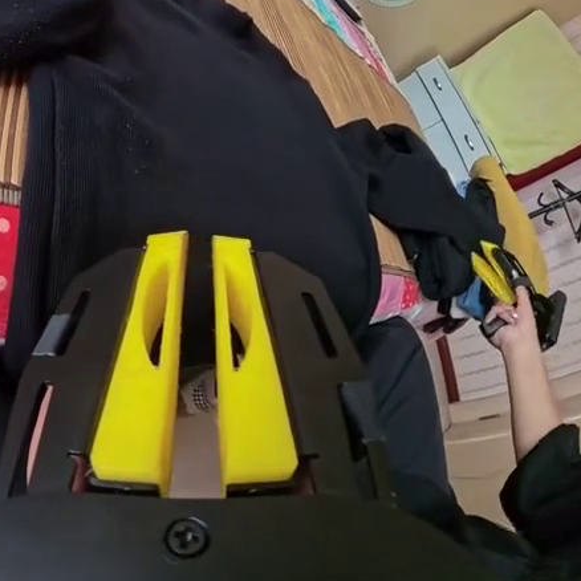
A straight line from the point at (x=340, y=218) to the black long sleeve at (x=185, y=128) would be 0.9 ft long.
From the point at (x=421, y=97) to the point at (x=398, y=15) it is 2.1 ft.
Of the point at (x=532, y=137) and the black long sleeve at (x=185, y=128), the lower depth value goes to the black long sleeve at (x=185, y=128).
